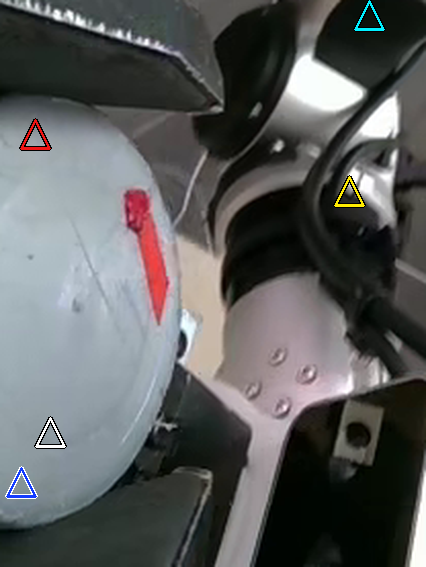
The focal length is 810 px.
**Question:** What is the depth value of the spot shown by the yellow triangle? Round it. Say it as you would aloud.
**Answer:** Thirty centimetres

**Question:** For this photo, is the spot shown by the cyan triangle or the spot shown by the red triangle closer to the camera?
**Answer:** The spot shown by the red triangle

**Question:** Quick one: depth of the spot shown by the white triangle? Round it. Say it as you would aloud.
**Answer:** Nine centimetres

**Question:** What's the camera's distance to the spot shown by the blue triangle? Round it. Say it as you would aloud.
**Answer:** Eight centimetres

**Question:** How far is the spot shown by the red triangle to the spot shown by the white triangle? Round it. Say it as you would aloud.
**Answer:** Three centimetres

